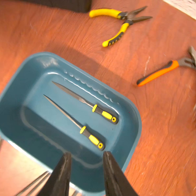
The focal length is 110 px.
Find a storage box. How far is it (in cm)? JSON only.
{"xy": [11, 104], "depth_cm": 21.9}
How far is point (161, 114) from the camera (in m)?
0.261
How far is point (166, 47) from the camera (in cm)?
28.5
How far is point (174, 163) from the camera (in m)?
0.248
